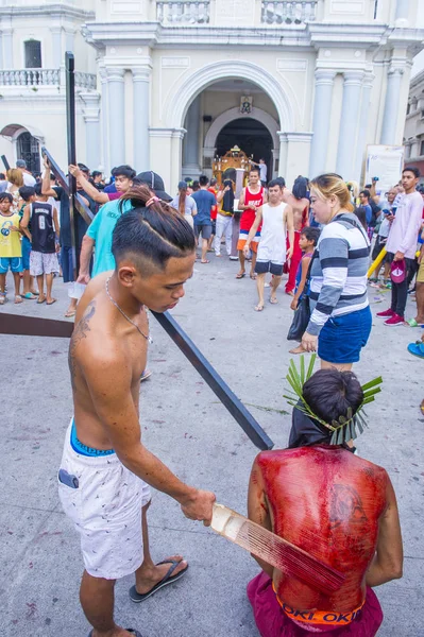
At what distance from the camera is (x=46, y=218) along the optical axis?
6344 millimetres

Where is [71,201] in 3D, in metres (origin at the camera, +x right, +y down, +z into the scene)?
(-0.94, -0.78, 3.16)

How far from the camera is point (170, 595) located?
2.12 meters

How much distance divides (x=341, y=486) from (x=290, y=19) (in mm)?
15124

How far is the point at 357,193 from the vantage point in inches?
492

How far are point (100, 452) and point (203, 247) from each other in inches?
329

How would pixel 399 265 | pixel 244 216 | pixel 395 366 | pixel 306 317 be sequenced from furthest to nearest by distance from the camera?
1. pixel 244 216
2. pixel 399 265
3. pixel 395 366
4. pixel 306 317

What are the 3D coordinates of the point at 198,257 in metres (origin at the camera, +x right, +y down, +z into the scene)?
(-0.31, -1.39, 10.75)

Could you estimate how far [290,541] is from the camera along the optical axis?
4.82ft

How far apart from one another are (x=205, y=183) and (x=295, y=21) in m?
7.26

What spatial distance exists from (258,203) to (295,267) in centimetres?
149

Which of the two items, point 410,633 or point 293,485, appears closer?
point 293,485

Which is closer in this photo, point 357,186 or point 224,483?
point 224,483

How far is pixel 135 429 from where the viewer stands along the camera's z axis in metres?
1.41

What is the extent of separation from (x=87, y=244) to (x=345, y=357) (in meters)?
2.43

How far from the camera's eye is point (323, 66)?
1274cm

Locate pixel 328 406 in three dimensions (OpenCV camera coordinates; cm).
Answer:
(37, 28, 151)

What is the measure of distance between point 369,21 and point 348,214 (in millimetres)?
12236

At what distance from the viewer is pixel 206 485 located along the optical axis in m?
2.83

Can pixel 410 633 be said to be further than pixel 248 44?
No

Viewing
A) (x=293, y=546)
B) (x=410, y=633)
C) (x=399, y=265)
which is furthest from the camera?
(x=399, y=265)

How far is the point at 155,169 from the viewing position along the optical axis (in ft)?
47.0

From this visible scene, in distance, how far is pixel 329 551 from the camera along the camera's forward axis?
145 cm
